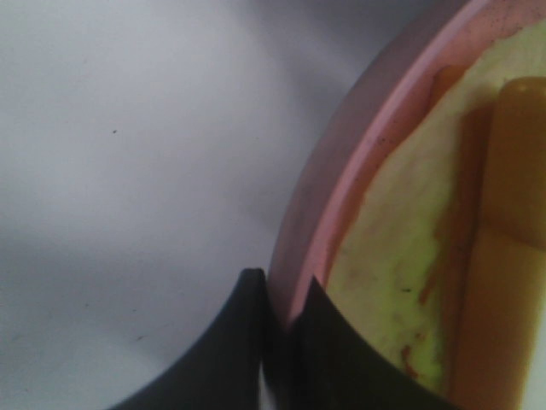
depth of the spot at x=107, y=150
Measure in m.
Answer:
0.216
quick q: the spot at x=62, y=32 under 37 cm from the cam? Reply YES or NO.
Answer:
YES
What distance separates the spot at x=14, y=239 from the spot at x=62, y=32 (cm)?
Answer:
9.9
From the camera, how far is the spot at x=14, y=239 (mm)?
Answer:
205
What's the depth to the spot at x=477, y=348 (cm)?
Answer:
12.8
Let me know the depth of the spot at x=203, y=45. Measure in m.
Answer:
0.226
